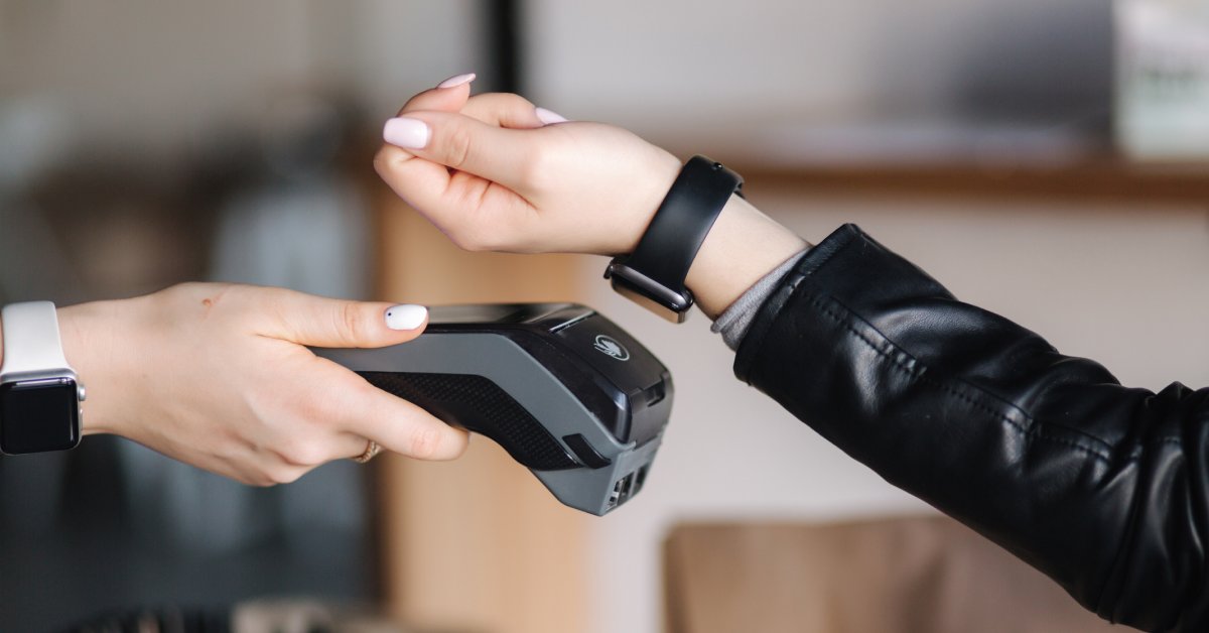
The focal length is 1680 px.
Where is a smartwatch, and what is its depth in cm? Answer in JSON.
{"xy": [675, 240], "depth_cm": 64.1}
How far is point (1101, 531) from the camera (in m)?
0.597
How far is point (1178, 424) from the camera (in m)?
0.601
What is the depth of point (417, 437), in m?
0.685
